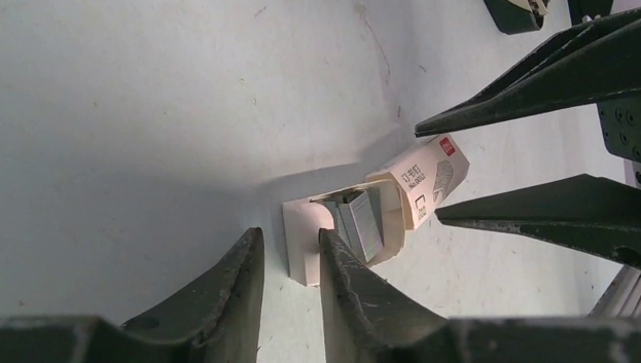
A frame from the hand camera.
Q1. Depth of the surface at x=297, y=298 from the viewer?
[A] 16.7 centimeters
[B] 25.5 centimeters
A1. A

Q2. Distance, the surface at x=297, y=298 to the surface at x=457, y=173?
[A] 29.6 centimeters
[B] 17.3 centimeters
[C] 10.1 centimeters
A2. C

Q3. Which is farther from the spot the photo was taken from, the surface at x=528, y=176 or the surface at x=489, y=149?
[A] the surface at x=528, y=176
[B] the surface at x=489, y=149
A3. A

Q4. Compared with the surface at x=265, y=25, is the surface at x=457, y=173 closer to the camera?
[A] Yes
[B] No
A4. B

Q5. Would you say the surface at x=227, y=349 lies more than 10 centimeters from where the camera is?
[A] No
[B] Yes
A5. A

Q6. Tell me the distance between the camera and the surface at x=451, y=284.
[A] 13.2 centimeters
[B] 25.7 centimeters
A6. B

